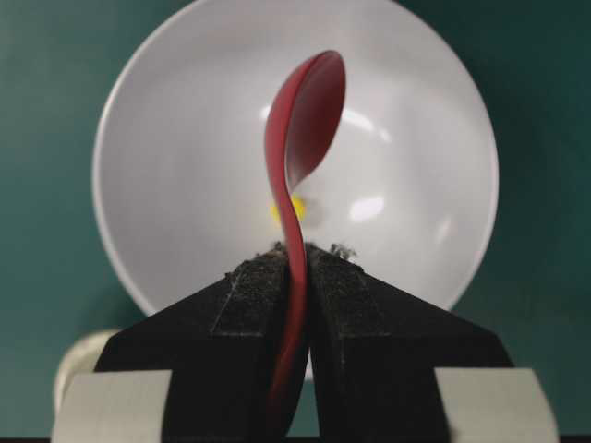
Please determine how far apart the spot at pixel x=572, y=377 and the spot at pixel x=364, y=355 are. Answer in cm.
26.1 centimetres
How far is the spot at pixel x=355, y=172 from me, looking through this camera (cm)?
27.9 centimetres
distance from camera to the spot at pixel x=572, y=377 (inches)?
11.8 inches
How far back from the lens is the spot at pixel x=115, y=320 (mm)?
312 millimetres
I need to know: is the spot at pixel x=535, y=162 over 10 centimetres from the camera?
yes
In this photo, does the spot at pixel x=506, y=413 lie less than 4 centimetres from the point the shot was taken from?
no
